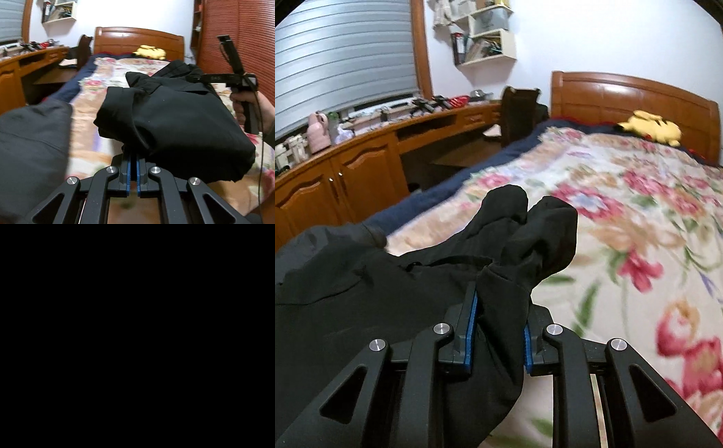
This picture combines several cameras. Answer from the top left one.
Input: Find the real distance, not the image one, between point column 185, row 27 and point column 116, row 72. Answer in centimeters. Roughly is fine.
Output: approx. 166cm
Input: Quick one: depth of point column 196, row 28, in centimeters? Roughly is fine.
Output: approx. 153cm
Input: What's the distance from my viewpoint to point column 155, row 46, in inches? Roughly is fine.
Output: approx. 69in
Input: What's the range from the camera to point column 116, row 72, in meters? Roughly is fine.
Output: approx. 1.00m
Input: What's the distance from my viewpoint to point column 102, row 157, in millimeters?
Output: approx. 258mm
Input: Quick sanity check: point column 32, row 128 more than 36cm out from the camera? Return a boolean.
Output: false
